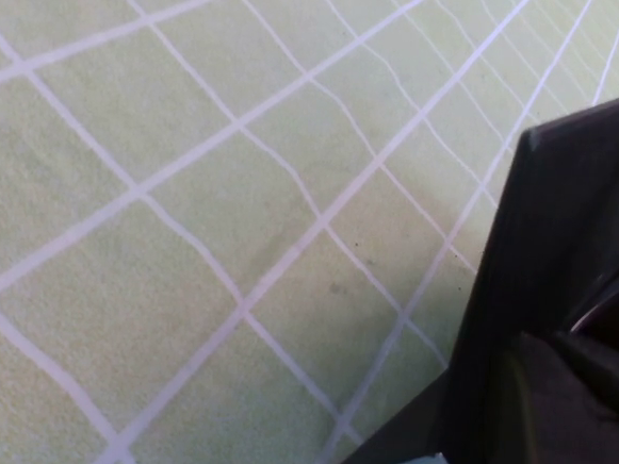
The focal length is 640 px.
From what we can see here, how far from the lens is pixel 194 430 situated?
0.455 ft

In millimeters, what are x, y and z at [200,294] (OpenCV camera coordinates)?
(-26, 15, 156)

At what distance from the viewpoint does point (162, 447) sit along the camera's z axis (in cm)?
13.3

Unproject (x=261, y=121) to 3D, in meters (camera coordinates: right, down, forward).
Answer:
(-0.015, -0.034, 0.200)

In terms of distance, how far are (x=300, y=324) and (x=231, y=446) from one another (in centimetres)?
4.1

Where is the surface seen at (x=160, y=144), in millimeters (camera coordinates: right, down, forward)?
(-39, -23, 170)

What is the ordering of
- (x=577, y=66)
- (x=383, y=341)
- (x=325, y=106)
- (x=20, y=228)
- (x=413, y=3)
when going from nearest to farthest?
1. (x=20, y=228)
2. (x=383, y=341)
3. (x=325, y=106)
4. (x=413, y=3)
5. (x=577, y=66)

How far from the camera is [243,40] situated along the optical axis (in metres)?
0.213

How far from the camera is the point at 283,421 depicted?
155mm

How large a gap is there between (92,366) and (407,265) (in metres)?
0.115

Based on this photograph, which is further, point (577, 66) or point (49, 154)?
point (577, 66)

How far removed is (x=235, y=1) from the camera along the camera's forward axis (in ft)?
0.725

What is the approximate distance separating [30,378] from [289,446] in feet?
0.202

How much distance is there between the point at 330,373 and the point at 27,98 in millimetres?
101

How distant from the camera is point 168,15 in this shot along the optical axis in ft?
0.641

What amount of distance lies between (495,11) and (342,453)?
30.1 cm

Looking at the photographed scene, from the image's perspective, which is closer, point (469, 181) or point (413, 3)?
point (469, 181)

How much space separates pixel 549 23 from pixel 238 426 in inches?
15.06

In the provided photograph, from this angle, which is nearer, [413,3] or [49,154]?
[49,154]

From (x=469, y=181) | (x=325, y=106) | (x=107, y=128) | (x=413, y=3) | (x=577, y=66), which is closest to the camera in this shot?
(x=107, y=128)

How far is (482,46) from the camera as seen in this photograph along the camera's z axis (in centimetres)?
34.1

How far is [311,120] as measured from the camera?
0.217 m

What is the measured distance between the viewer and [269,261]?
0.175 m
